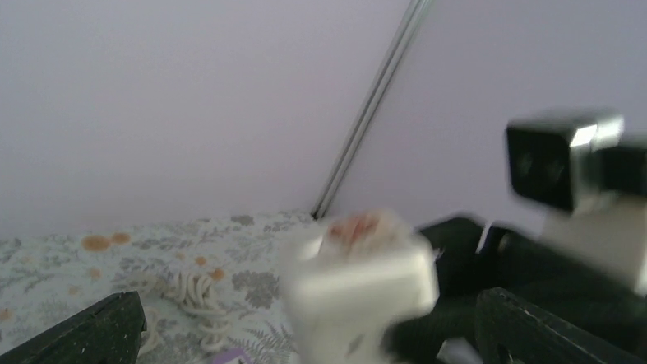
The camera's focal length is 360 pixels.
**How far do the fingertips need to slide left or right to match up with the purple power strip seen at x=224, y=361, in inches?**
Something like 4.0 inches left.

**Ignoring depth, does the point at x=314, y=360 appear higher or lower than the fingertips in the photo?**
The point at x=314, y=360 is lower in the photo.

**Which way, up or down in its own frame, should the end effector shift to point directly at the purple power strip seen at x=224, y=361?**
Move down.

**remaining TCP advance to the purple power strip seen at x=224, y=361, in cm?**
24.5 centimetres ahead.

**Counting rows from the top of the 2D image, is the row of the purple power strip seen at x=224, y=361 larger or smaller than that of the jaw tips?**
The row number is larger for the purple power strip seen at x=224, y=361.

